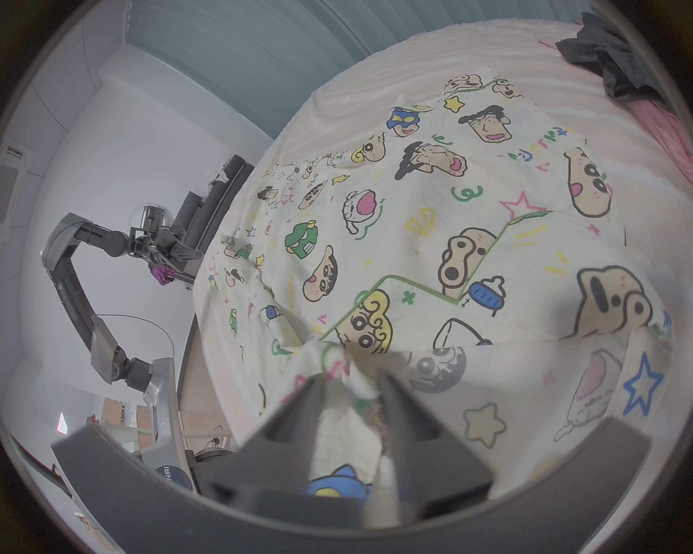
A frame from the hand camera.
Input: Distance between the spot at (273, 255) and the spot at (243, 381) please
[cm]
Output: Around 16.3cm, point to point.
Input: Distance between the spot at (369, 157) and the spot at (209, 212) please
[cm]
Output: Around 225.0cm, point to point.
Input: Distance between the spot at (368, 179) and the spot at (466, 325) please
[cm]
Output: Around 15.7cm, point to point.
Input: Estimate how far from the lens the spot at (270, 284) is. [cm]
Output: 20.6cm, roughly.
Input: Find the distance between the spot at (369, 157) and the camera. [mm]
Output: About 182mm from the camera.
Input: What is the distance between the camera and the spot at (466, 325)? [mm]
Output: It's roughly 85mm from the lens.
